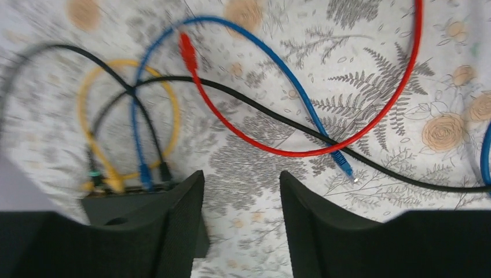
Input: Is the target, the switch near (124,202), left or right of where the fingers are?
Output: I'd say left.
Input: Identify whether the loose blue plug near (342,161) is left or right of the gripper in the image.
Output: I'd say right.
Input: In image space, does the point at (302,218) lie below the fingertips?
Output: Yes.
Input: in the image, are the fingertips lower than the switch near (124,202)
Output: No.
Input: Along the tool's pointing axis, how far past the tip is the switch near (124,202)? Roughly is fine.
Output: Close to 6 centimeters.
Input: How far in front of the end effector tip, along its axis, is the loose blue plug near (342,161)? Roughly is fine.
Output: Still 7 centimeters.
